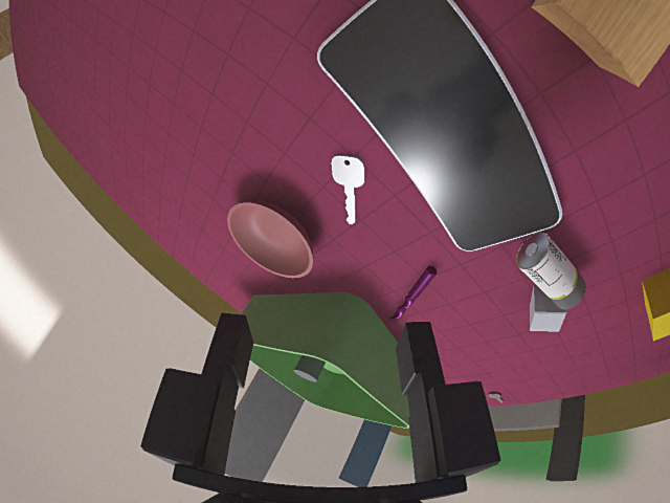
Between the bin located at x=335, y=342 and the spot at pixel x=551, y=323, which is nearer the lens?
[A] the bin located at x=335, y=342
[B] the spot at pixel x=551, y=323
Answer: B
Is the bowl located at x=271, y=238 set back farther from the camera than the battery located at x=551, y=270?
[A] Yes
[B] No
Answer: A
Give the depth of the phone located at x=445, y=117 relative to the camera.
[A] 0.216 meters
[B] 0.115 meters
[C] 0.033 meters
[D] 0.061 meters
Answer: B
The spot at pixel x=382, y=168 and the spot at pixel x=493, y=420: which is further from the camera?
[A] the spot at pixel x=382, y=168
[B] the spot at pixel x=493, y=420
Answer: B
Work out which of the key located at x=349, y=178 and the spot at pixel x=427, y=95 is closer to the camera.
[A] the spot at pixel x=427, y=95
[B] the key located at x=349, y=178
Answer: A
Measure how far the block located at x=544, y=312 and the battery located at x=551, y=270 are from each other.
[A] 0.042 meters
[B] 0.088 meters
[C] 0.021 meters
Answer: A
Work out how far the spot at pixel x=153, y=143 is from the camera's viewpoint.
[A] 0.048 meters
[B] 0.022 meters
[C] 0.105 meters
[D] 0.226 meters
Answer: D
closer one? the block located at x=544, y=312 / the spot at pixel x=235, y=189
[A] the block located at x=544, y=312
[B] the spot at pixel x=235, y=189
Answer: A
